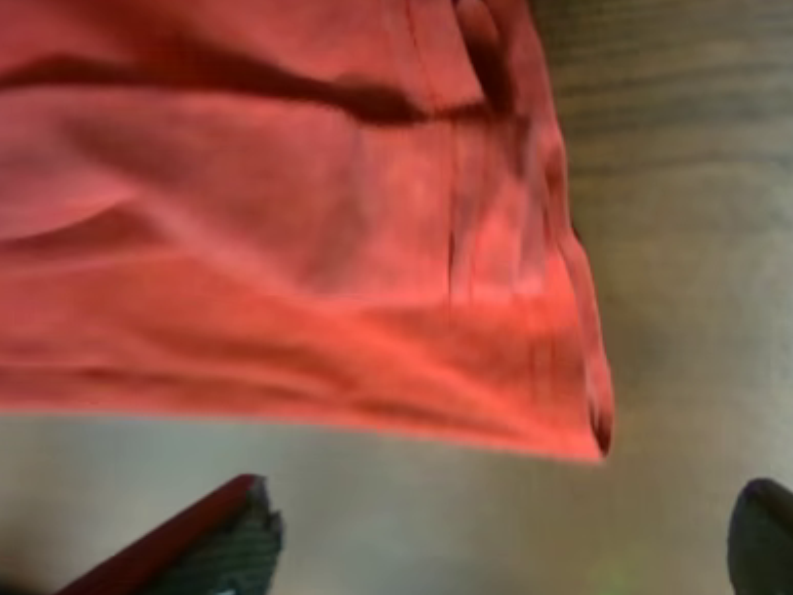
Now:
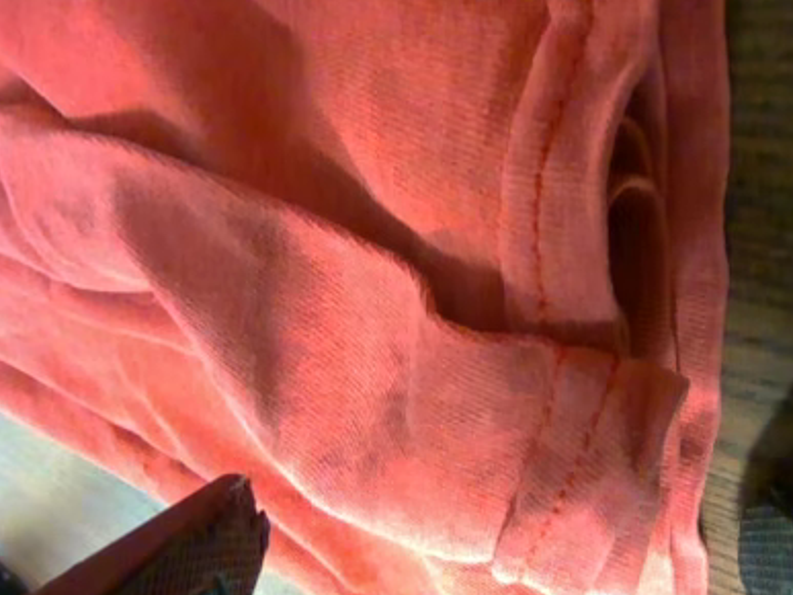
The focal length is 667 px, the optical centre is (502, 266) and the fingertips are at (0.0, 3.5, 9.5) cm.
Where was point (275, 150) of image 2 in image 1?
[192, 56]
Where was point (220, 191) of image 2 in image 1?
[160, 100]
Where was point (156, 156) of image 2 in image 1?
[91, 88]
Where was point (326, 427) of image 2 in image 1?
[305, 246]
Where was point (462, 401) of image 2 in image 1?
[398, 181]
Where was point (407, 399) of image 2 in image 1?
[359, 200]
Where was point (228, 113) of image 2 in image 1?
[143, 35]
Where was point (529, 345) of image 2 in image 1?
[432, 126]
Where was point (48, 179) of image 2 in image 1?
out of view
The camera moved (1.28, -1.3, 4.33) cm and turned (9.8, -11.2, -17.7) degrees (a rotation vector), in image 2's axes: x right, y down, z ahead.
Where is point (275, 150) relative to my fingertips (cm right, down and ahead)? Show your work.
Match in image 1: (192, 56)
Lens distortion: small
Without the rotation = (192, 56) rotated by (-9.8, 11.2, 17.7) degrees = (400, 127)
Disparity in x = 400 - 275 = 125 px
Pixels from centre = 400 - 502 = -102 px
Depth = (focal length * move right - pixels from centre * move ahead) / disparity = (667 * 1.28 - (-102) * 4.33) / 125 = (853.76 - (-441.66)) / 125 = 1295.42 / 125 = 10.4 cm
Right of the camera = (x - centre x) * depth / focal length = (275 - 502) * 10.4 / 667 = -3.5 cm
Down from the camera = (y - centre y) * depth / focal length = (150 - 266) * 10.4 / 667 = -1.8 cm
From the fingertips = (right, down, depth) - fingertips = (-3.5, -1.8, 10.4) - (0.0, 3.5, 9.5) = (-3.5, -5.3, 0.9) cm
Would the fingertips close on that exact spot? no
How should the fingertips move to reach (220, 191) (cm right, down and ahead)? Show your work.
Match in image 1: (160, 100)
Lens distortion: small
Without the rotation = (160, 100) rotated by (-9.8, 11.2, 17.7) degrees = (360, 156)
Disparity in x = 360 - 220 = 140 px
Pixels from centre = 360 - 502 = -142 px
Depth = (focal length * move right - pixels from centre * move ahead) / disparity = (667 * 1.28 - (-142) * 4.33) / 140 = (853.76 - (-614.86)) / 140 = 1468.62 / 140 = 10.5 cm
Right of the camera = (x - centre x) * depth / focal length = (220 - 502) * 10.5 / 667 = -4.4 cm
Down from the camera = (y - centre y) * depth / focal length = (191 - 266) * 10.5 / 667 = -1.2 cm
From the fingertips = (right, down, depth) - fingertips = (-4.4, -1.2, 10.5) - (0.0, 3.5, 9.5) = (-4.4, -4.7, 1.0) cm
Would the fingertips close on that exact spot? no
